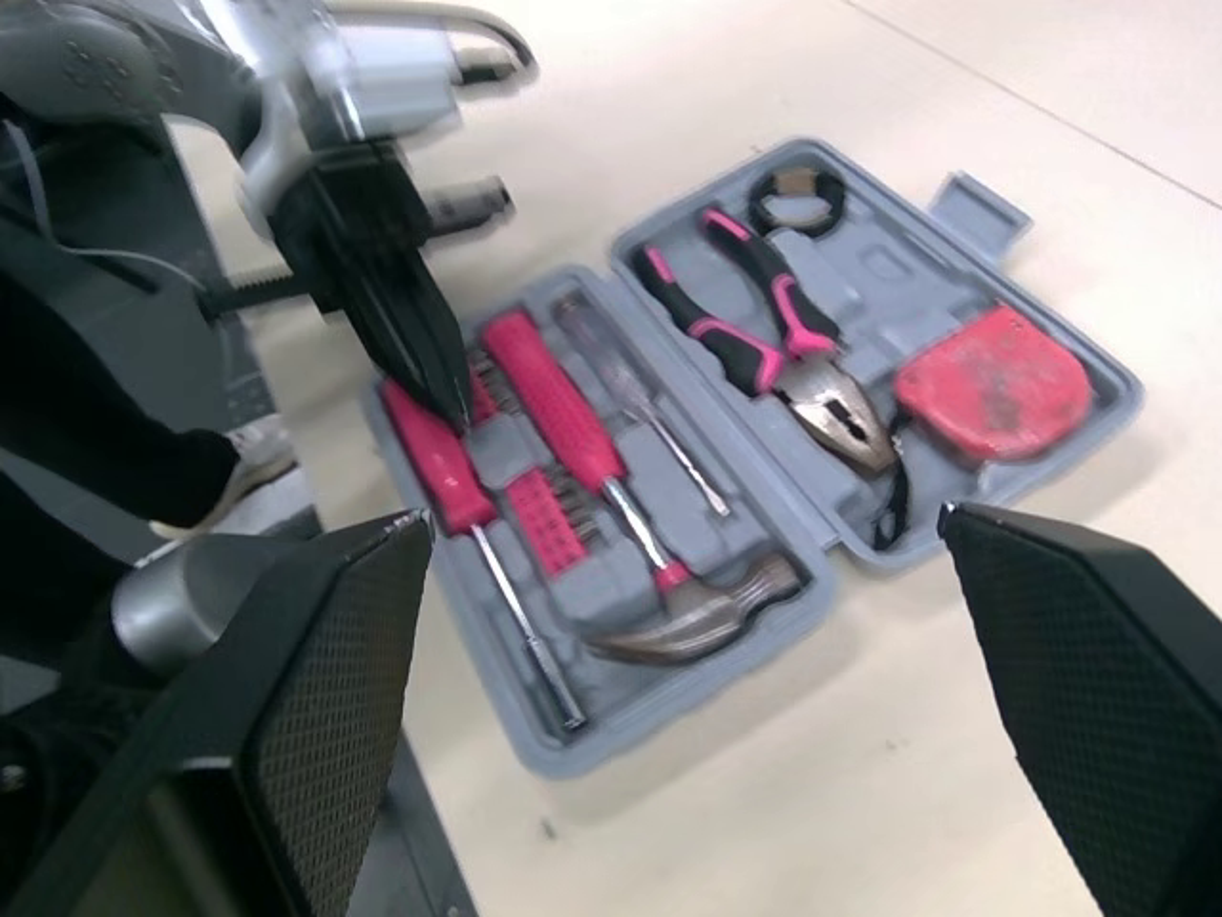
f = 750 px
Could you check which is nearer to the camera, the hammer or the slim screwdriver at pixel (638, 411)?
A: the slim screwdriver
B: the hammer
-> B
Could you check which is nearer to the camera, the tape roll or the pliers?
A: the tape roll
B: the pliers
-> B
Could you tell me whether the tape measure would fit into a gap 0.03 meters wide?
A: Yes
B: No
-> B
